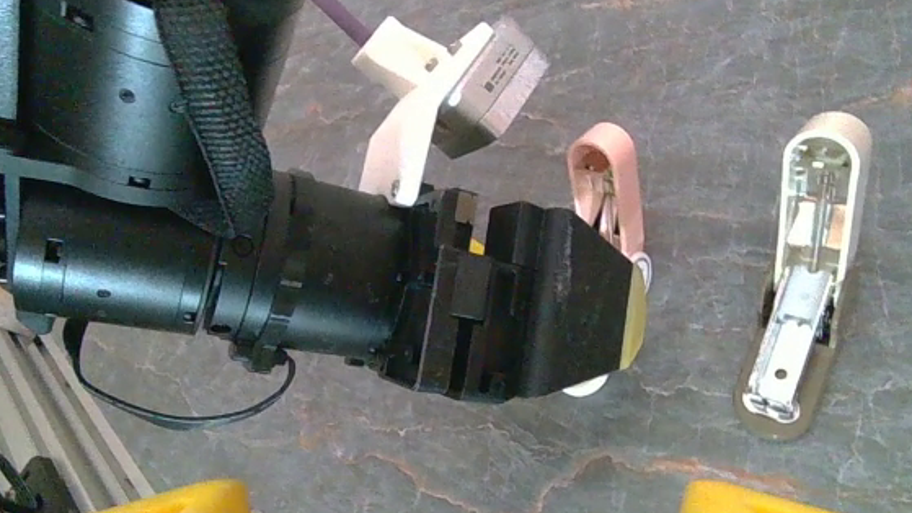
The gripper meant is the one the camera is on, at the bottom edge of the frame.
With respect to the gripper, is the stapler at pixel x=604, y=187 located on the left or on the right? right
